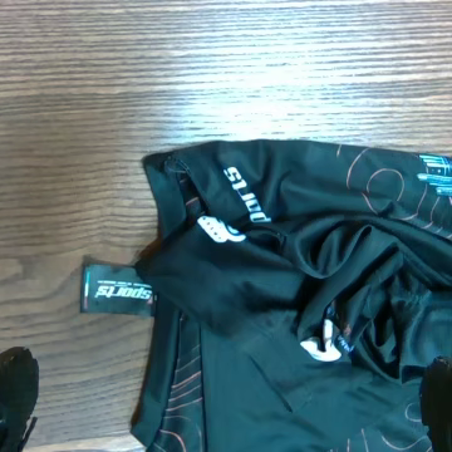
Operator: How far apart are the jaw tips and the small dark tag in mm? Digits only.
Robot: 165
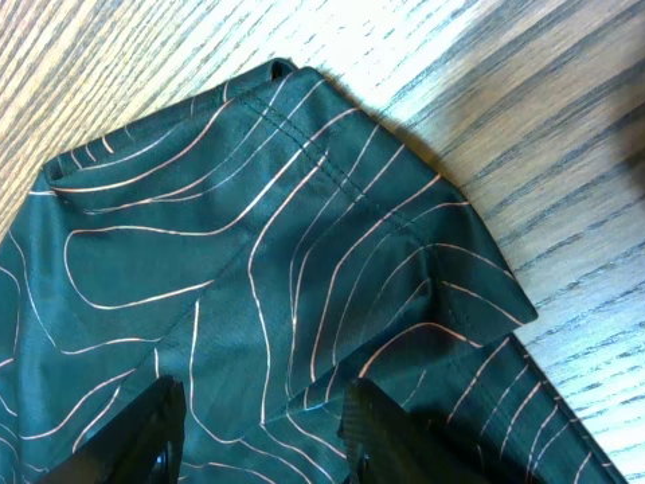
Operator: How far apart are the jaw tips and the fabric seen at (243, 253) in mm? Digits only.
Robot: 63
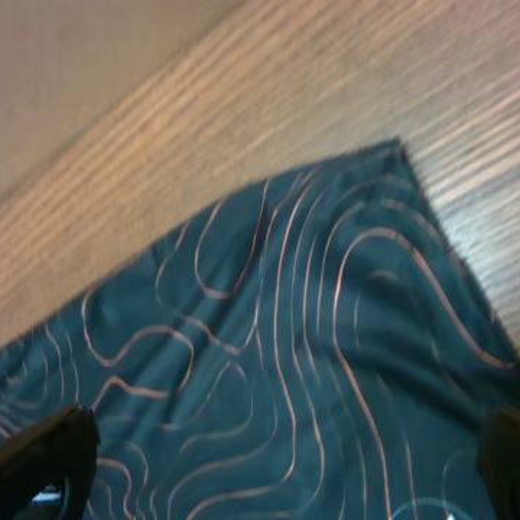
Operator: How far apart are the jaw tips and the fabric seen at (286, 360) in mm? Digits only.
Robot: 148
